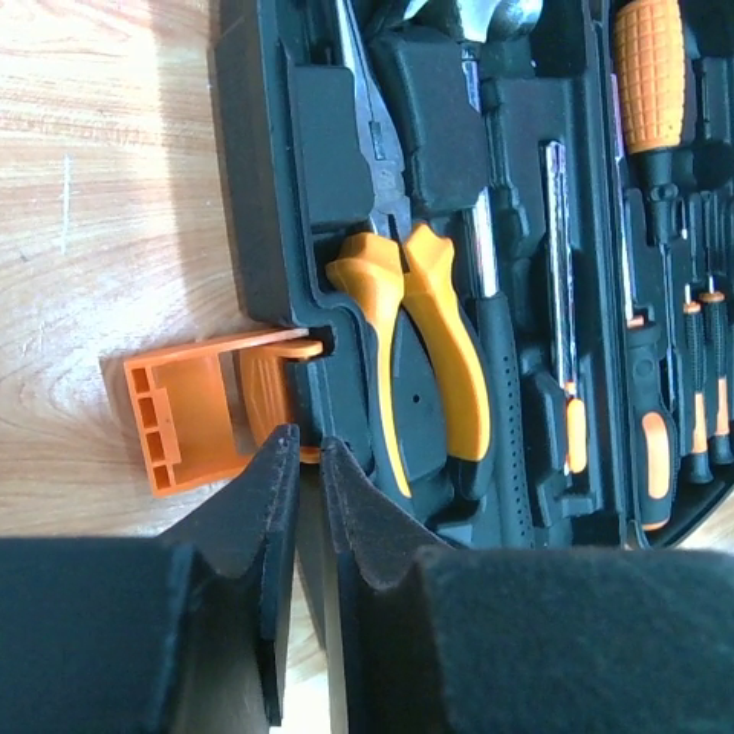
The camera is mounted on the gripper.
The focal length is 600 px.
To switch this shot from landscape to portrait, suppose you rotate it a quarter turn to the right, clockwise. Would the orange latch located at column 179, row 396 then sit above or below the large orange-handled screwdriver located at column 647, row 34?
above
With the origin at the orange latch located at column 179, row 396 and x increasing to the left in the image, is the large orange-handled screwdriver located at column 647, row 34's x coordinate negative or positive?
negative
